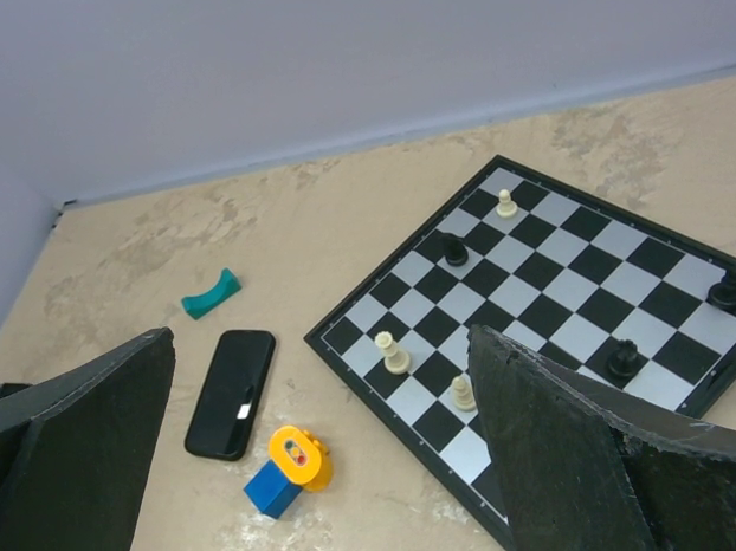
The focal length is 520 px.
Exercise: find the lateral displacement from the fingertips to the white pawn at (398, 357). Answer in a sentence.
Measured left/right from the fingertips, the white pawn at (398, 357) sits 7.5 cm to the right.
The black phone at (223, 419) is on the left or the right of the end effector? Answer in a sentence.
Compared with the jaws, the black phone at (223, 419) is off to the left.
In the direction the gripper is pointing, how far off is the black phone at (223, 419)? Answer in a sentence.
The black phone at (223, 419) lies ahead of the gripper tips, along the gripper axis, by 19.0 cm.
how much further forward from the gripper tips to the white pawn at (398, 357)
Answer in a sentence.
For the fingertips to be even with the white pawn at (398, 357), the arm must advance 19.8 cm.
